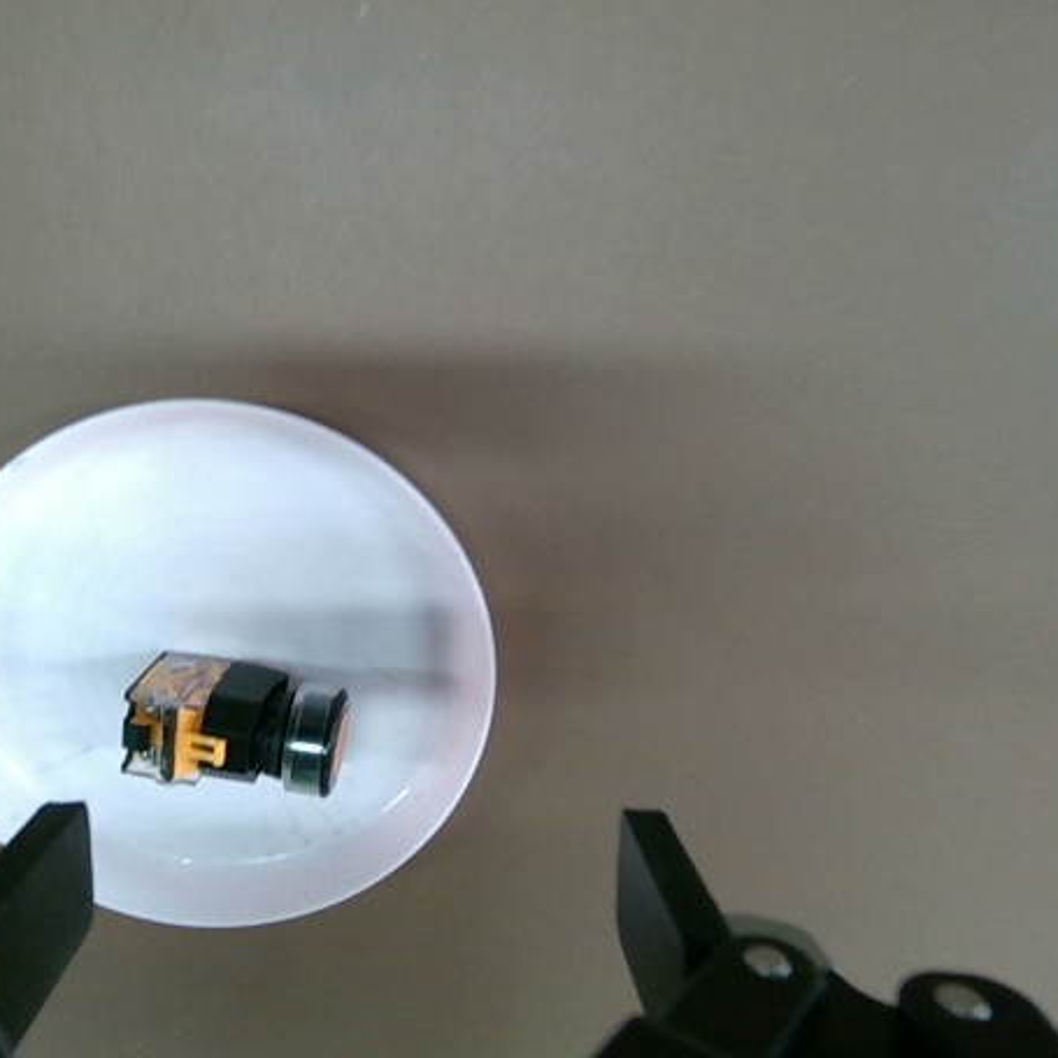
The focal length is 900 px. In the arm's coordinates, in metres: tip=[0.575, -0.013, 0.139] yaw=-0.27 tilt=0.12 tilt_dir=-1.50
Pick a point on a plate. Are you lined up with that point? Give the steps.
Plate: pixel (175, 524)
Spot straight below the gripper: (367, 590)
Gap right in the picture: about -0.061 m
Gap up in the picture: about 0.023 m
Picture right, in the arm's axes = (cos(yaw), sin(yaw)) = (cos(-0.27), sin(-0.27)) = (0.964, -0.267)
Picture up, in the arm's axes = (-sin(yaw), cos(yaw)) = (0.267, 0.964)
Move = gap right * picture right + gap up * picture up = -0.061 * (0.964, -0.267) + 0.023 * (0.267, 0.964) = (-0.053, 0.038) m
Target = tip + move = (0.575, -0.013) + (-0.053, 0.038) = (0.522, 0.025) m
Length of the move = sqrt((-0.053)^2 + 0.038^2) = 0.065 m
Lined up (within 0.02 m)? 0.065 >= 0.02, so no
